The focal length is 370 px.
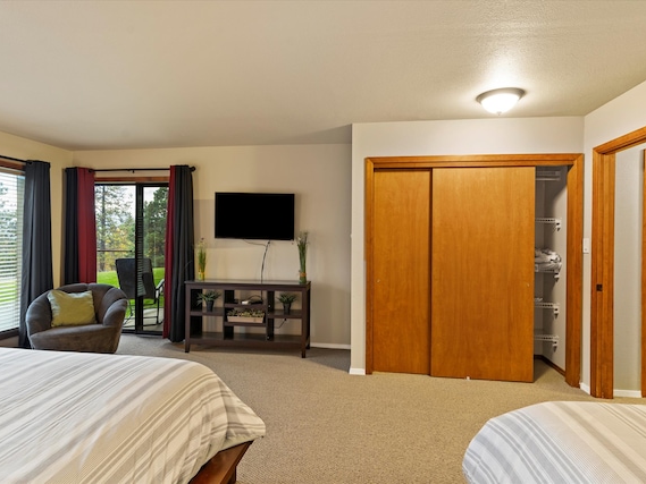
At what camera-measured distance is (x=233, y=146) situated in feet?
15.2

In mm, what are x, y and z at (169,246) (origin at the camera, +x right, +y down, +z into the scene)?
(-1855, 56, 4591)

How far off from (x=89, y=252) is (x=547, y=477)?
5.23 meters

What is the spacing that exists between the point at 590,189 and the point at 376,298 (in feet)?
6.74

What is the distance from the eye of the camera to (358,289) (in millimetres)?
3573

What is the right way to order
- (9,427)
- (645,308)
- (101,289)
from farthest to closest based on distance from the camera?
1. (101,289)
2. (645,308)
3. (9,427)

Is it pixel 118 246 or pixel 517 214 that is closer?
pixel 517 214

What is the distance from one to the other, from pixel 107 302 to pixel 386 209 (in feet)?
10.2

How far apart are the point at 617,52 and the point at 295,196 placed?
3189 millimetres

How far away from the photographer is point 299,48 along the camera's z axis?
2.10 m

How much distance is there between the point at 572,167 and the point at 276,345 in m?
3.37

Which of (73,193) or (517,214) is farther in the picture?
(73,193)

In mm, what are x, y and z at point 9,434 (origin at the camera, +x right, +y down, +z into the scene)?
(-933, 576, 1144)

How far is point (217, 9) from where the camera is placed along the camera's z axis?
5.72 feet

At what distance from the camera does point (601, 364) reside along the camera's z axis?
2.94 meters

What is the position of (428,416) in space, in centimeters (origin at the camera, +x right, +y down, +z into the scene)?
(77, 128, 270)

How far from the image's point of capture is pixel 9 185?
4169 mm

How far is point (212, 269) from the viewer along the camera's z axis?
15.4 ft

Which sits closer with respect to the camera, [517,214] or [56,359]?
[56,359]

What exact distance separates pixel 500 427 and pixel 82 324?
4024mm

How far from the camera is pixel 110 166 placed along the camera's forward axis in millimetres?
4902

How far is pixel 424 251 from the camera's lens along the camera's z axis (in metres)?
3.49

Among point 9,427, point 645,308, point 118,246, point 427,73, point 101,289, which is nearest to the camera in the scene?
point 9,427
